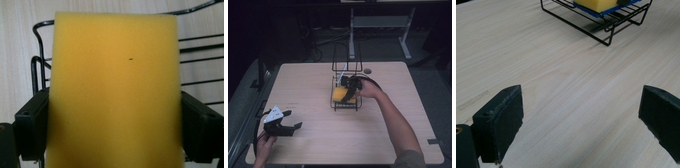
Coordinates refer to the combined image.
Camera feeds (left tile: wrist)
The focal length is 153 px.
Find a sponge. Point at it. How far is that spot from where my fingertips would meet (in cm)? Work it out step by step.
Where the fingertips would meet: pixel (107, 92), depth: about 11.2 cm
Sponge: pixel (114, 87), depth: about 7.6 cm
Ahead = object depth - fingertip depth = 7.6 - 11.2 = -3.6 cm
Right of the fingertips: about 0.1 cm
Down from the fingertips: about -0.5 cm
Distance = sqrt(ahead^2 + right^2 + down^2) = sqrt((-3.6)^2 + 0.1^2 + (-0.5)^2) = 3.6 cm
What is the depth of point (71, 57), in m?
0.078
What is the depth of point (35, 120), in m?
0.064
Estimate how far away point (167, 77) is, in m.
0.077
